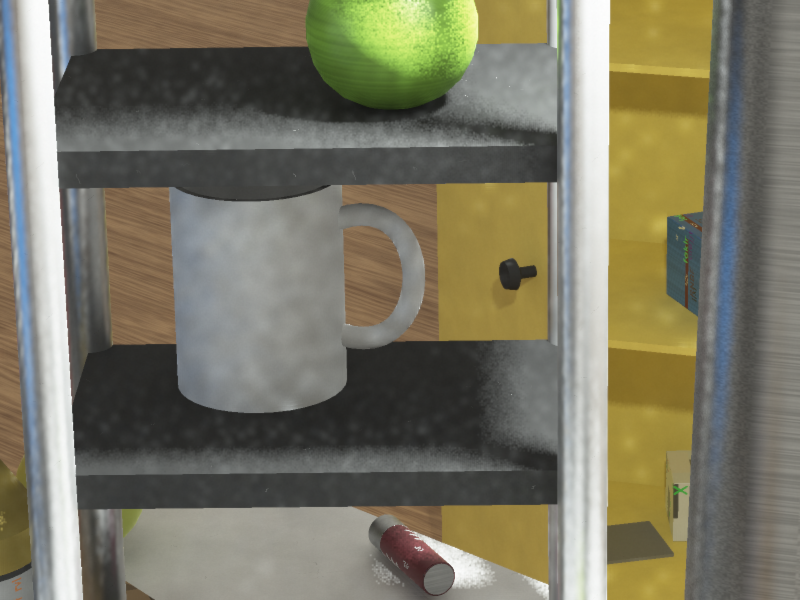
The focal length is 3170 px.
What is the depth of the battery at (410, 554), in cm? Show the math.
Actual span ≈ 1.8 cm
Edge pixels: (399, 568), (423, 541)
Span in the image = √((423 - 399)² + (568 - 541)²) = 36 px
Distance from the camera = focal length × actual span / span in the image = 3170 × 1.8 / 36 = 158.5 cm
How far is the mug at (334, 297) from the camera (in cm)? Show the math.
Actual span ≈ 10.8 cm
Edge pixels: (174, 300), (422, 296)
Span in the image = √((422 - 174)² + (300 - 296)²) = 248 px
Distance from the camera = focal length × actual span / span in the image = 3170 × 10.8 / 248 = 138.0 cm
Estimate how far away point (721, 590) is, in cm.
107.3
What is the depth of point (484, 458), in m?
1.329
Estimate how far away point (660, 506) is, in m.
3.196
